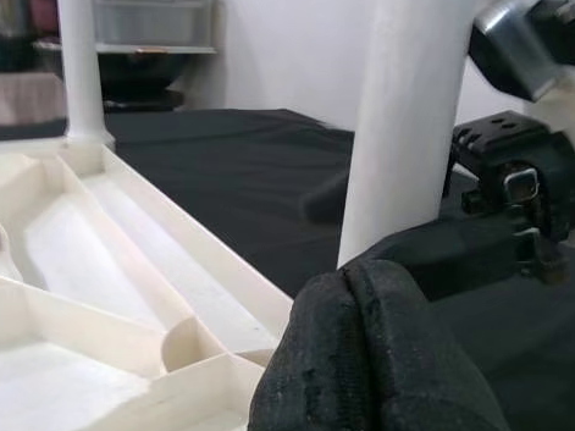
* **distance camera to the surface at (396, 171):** 0.168 metres
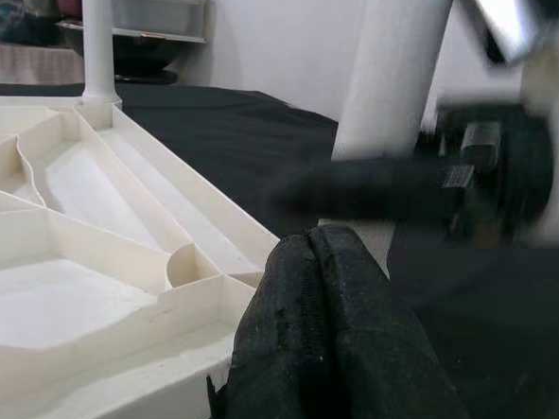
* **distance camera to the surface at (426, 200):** 0.138 metres
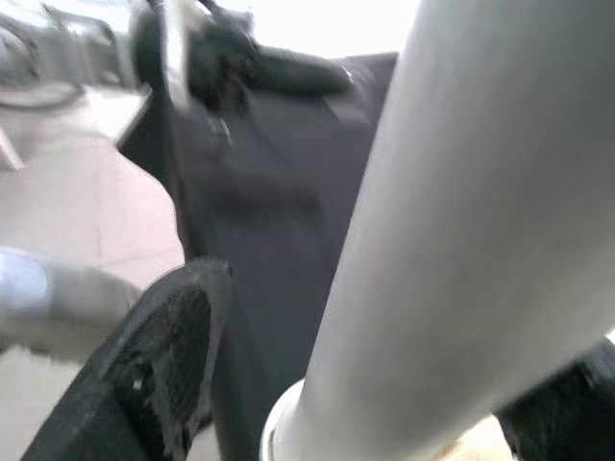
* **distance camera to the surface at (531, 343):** 0.062 metres
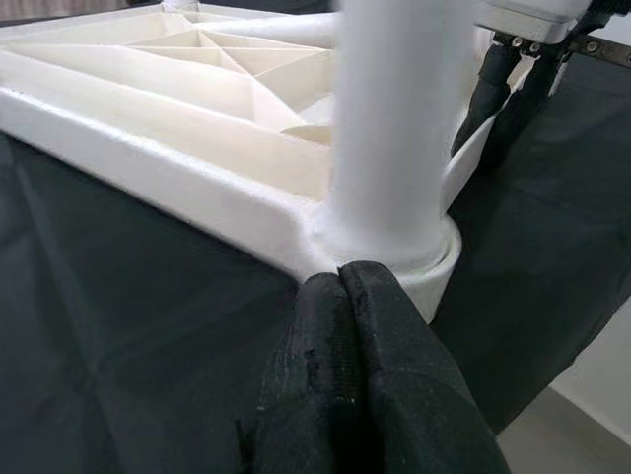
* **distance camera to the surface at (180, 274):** 0.174 metres
